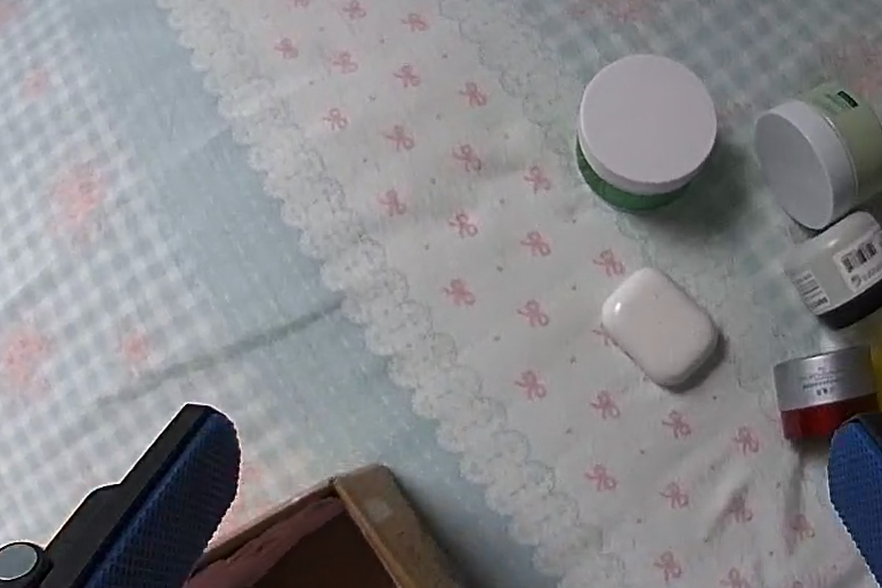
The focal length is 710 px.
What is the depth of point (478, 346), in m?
0.359
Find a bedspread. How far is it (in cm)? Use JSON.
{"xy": [241, 136], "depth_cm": 38.5}
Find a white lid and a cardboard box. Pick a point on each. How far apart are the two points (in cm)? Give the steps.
White lid: at (647, 111), depth: about 34.0 cm
Cardboard box: at (349, 560), depth: about 32.3 cm
Offset across the image: about 27.4 cm
Depth offset = 34.0 - 32.3 = 1.7 cm
Distance = sqrt(offset across the image^2 + depth offset^2) = sqrt(27.4^2 + 1.7^2) = 27.5 cm
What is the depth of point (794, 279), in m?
0.355
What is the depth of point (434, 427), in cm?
35.0
